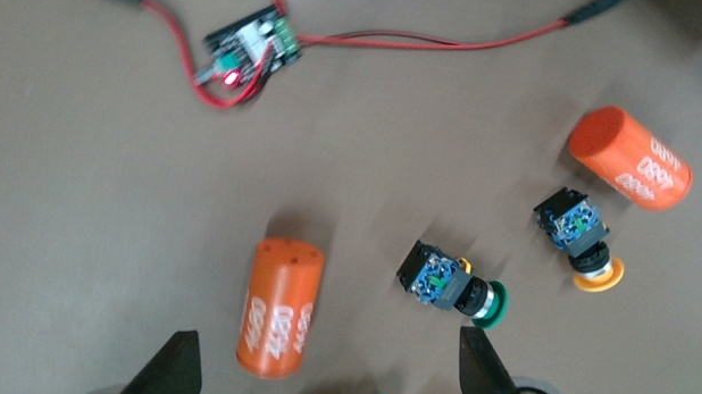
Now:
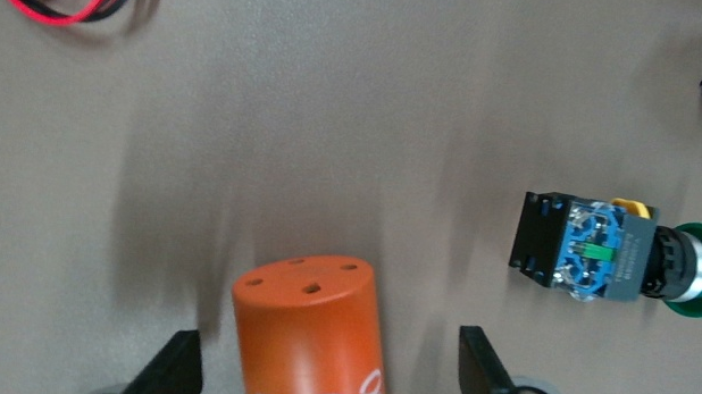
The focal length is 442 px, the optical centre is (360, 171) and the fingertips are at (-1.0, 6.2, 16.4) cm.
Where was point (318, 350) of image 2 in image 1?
[287, 285]
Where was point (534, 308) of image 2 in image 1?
[402, 302]
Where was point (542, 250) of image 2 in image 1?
[410, 272]
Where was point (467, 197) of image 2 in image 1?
[385, 234]
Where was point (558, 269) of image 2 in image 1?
[414, 284]
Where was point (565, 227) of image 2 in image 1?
[424, 265]
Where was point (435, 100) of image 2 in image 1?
[383, 180]
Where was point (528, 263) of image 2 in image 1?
[403, 277]
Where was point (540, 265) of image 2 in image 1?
[407, 279]
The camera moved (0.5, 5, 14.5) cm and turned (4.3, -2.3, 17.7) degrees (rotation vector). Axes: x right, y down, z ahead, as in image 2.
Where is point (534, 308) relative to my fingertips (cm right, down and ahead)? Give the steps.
Same point in image 1: (402, 302)
Lens distortion: small
With the camera's turn undone = (402, 302) rotated by (-4.3, 2.3, -17.7) degrees = (465, 317)
Disparity in x = 465 - 534 = -69 px
Pixels from centre = 465 - 360 = 105 px
Depth = (focal length · move right - pixels from centre · move ahead) / disparity = (442 · 0.5 - 105 · 14.5) / (-69) = (221 - 1522.5) / (-69) = -1301.5 / (-69) = 18.9 cm
Right of the camera = (x - centre x) · depth / focal length = (534 - 360) · 18.9 / 442 = 7.4 cm
Down from the camera = (y - centre y) · depth / focal length = (308 - 171) · 18.9 / 442 = 5.9 cm
From the fingertips = (right, down, depth) - fingertips = (7.4, 5.9, 18.9) - (-1.0, 6.2, 16.4) = (8.4, -0.3, 2.5) cm
If I closed now, would that point be between the fingertips? no
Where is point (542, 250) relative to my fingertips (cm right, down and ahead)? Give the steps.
Same point in image 1: (410, 272)
Lens distortion: small
With the camera's turn undone = (410, 272) rotated by (-4.3, 2.3, -17.7) degrees = (463, 284)
Disparity in x = 463 - 542 = -79 px
Pixels from centre = 463 - 360 = 103 px
Depth = (focal length · move right - pixels from centre · move ahead) / disparity = (442 · 0.5 - 103 · 14.5) / (-79) = (221 - 1493.5) / (-79) = -1272.5 / (-79) = 16.1 cm
Right of the camera = (x - centre x) · depth / focal length = (542 - 360) · 16.1 / 442 = 6.6 cm
Down from the camera = (y - centre y) · depth / focal length = (250 - 171) · 16.1 / 442 = 2.9 cm
From the fingertips = (right, down, depth) - fingertips = (6.6, 2.9, 16.1) - (-1.0, 6.2, 16.4) = (7.6, -3.3, -0.3) cm
If I closed now, would that point be between the fingertips? no
